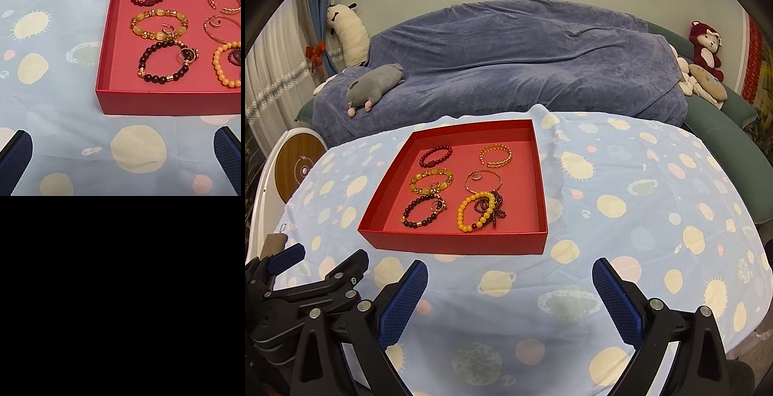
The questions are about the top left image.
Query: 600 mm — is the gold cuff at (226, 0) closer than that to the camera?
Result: Yes
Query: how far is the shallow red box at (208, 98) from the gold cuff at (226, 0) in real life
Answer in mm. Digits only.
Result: 210
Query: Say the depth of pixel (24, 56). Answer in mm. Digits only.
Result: 286
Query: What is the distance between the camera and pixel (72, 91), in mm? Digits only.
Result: 251
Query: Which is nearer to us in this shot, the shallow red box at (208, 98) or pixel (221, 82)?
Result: shallow red box at (208, 98)
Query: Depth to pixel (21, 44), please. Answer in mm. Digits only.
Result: 298
